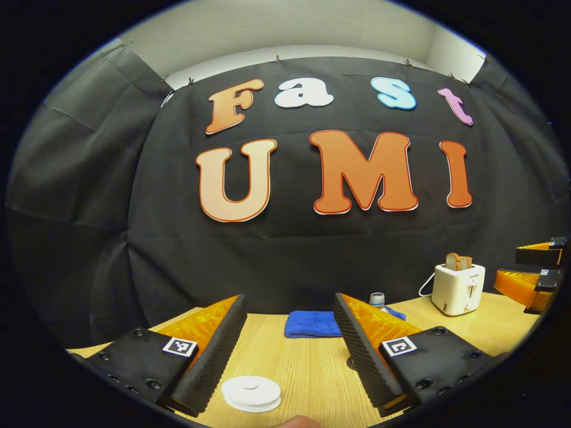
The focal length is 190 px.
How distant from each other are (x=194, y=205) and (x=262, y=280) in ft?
1.281

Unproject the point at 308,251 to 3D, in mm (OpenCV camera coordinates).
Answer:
(71, 134, 572)

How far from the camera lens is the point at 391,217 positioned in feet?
1.703

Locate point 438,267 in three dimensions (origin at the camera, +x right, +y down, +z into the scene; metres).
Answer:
(0.506, 0.200, 0.443)

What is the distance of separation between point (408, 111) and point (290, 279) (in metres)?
0.832

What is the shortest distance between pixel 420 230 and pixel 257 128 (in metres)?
0.697

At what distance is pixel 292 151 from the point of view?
1.936 ft

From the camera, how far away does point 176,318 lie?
492mm

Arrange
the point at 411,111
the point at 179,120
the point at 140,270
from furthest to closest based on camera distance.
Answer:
1. the point at 179,120
2. the point at 140,270
3. the point at 411,111

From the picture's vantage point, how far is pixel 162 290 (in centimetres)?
58.9

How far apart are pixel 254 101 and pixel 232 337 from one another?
81.9 cm

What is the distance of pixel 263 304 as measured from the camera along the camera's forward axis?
595mm

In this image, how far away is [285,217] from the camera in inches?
23.08

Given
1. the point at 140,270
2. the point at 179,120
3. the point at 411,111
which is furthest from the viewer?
the point at 179,120

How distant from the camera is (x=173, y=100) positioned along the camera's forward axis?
68.9 centimetres

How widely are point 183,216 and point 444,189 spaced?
0.955 m

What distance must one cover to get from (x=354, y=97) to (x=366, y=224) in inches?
21.53

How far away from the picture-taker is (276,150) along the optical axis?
23.64 inches

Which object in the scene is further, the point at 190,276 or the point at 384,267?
the point at 190,276

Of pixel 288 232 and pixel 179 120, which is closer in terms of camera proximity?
pixel 288 232

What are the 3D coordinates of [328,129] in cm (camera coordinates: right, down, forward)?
(14.4, -32.5, 57.0)

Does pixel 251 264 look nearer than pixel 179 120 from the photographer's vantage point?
Yes

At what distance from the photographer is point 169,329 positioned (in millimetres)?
75
